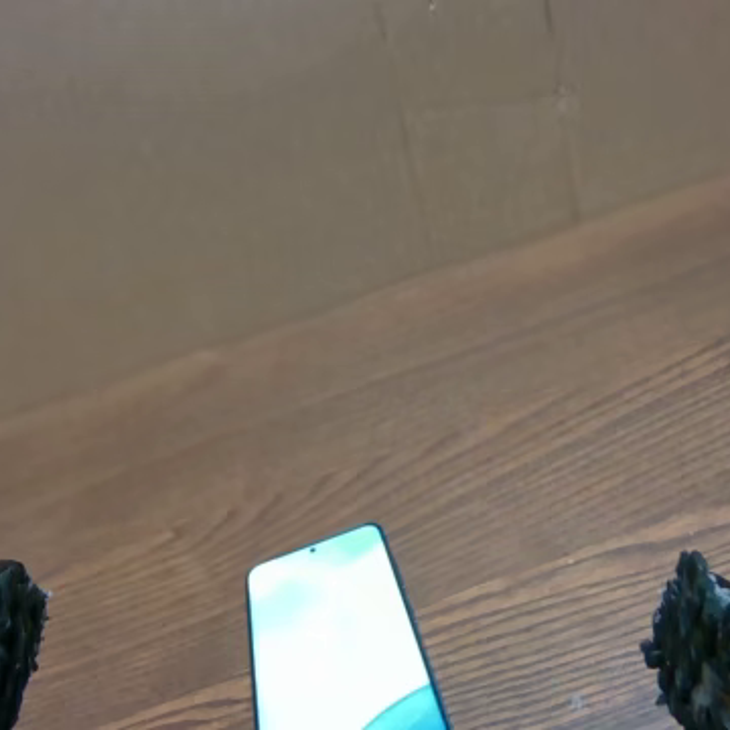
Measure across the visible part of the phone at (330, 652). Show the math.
Actual size ≈ 7.4 cm
Edge pixels: (254, 678), (414, 624)
Apparent size = √((414 - 254)² + (678 - 624)²) = 169 px
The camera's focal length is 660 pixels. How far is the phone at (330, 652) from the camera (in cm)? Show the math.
Distance from the camera = focal length · actual size / apparent size = 660 · 7.4 / 169 = 28.9 cm
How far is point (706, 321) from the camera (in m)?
0.436
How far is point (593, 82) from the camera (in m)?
0.591
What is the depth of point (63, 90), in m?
0.521
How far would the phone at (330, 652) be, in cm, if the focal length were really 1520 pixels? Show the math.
Distance from the camera = focal length · actual size / apparent size = 1520 · 7.4 / 169 = 66.6 cm
